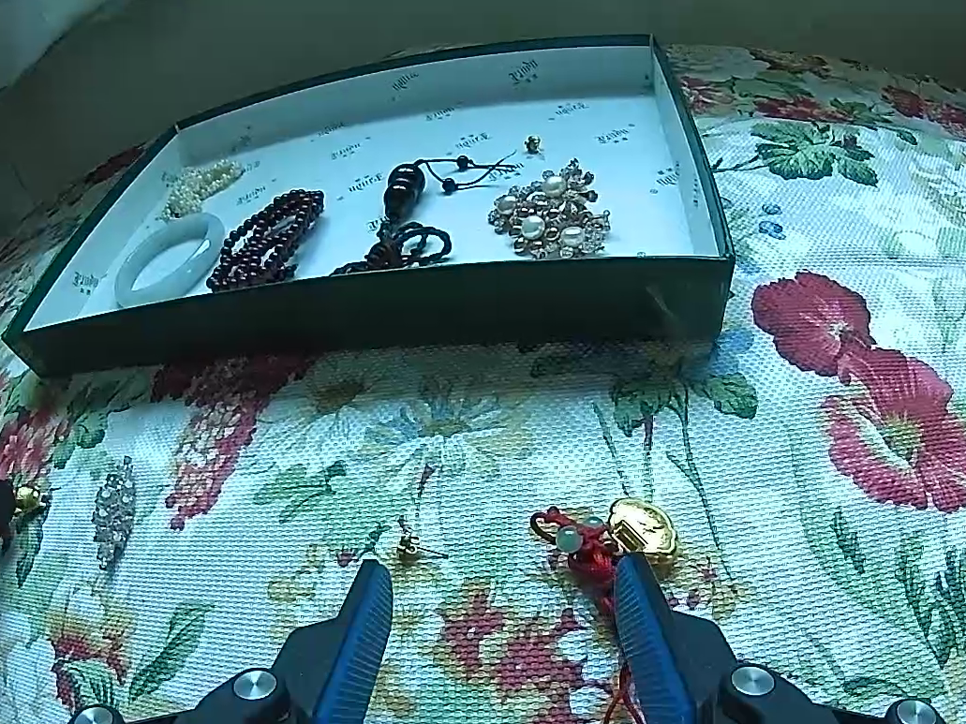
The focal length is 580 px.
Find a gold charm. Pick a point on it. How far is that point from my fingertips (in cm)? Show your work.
Where the fingertips would meet: at (508, 588), depth ≈ 12.9 cm
Gold charm: at (640, 528), depth ≈ 14.0 cm
Ahead = object depth − fingertip depth = 14.0 − 12.9 = 1.1 cm
Right of the fingertips ≈ 3.3 cm
Down from the fingertips ≈ -1.2 cm
Distance = √(ahead² + right² + down²) = √(1.1² + 3.3² + (-1.2)²) = 3.7 cm
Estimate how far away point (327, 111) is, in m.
0.318
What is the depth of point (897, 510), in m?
0.136
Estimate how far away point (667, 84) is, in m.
0.235
